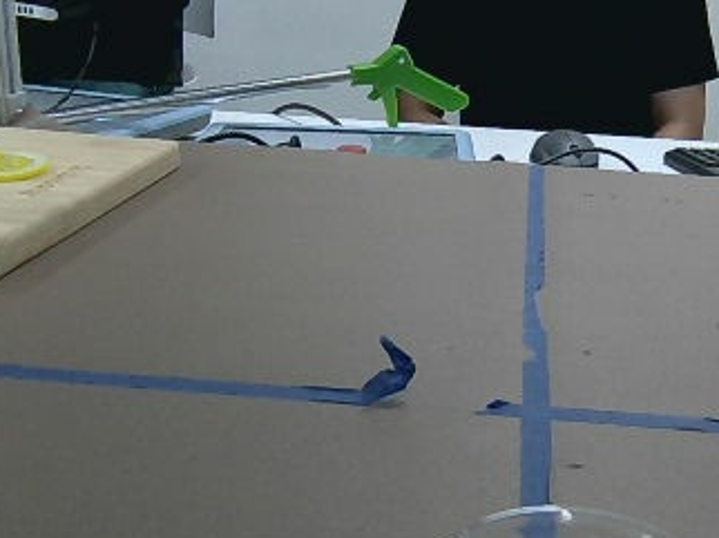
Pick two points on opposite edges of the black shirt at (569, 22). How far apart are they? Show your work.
Real size ~ 51.2 cm
Edge pixels: (396, 38), (707, 11)
Apparent size = sqrt((707 - 396)**2 + (38 - 11)**2) = 312 px
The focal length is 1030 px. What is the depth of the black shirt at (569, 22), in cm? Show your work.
Distance = focal length * real size / apparent size = 1030 * 51.2 / 312 = 169.0 cm
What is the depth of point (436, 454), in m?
0.332
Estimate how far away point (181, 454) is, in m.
0.323
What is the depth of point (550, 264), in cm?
52.5
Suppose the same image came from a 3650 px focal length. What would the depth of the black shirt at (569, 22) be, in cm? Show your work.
Distance = focal length * real size / apparent size = 3650 * 51.2 / 312 = 599.0 cm
